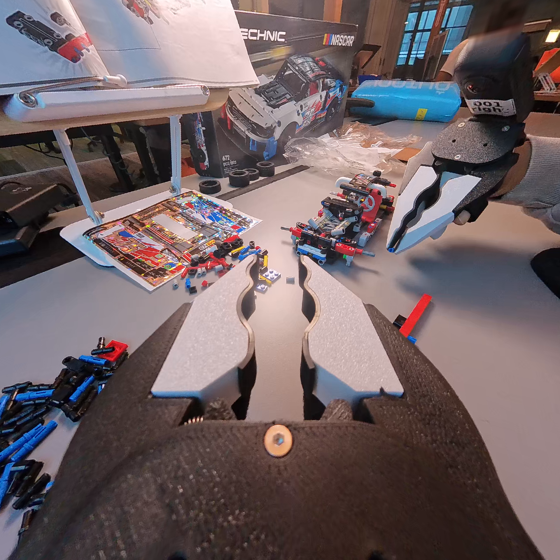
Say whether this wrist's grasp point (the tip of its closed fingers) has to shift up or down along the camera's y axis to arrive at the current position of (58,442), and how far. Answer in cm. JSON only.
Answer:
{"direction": "down", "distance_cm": 12.1}

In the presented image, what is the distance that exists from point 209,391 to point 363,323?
2.21 inches

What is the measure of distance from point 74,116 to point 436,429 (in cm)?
34.8

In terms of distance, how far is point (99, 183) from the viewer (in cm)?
240.6

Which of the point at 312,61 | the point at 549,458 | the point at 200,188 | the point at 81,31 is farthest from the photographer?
the point at 312,61

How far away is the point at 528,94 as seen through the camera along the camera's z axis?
8.42 inches

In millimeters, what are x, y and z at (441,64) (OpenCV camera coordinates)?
(1795, -2406, 2618)

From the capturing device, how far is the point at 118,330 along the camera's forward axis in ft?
0.728

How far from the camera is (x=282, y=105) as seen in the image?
52.5 centimetres

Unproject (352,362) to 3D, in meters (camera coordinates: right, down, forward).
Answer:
(0.022, 0.025, 0.072)

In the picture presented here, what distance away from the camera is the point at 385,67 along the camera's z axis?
16.135ft

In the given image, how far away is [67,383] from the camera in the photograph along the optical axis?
179mm

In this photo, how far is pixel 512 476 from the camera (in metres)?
0.143

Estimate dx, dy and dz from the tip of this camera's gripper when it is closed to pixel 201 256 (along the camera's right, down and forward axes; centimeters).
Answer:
(-9.9, -1.5, 14.6)

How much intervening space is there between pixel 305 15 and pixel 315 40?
9.846ft

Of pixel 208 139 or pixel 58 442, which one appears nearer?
pixel 58 442

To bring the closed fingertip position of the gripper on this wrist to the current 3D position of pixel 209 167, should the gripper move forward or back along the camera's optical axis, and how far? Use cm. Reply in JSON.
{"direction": "forward", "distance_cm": 37.7}

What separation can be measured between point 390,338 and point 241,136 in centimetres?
55.7

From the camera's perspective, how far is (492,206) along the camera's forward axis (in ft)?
1.404

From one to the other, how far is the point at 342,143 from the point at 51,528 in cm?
60.1

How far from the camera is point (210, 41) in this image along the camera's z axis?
0.329m

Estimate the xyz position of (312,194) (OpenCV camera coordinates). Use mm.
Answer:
(65, -172, 470)

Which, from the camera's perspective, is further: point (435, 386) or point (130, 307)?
point (130, 307)

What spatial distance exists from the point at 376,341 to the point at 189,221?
0.358m

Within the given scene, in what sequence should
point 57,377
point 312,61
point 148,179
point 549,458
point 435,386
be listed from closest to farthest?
1. point 435,386
2. point 549,458
3. point 57,377
4. point 312,61
5. point 148,179

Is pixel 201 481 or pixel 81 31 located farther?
pixel 81 31

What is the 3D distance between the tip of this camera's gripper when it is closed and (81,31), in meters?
0.290
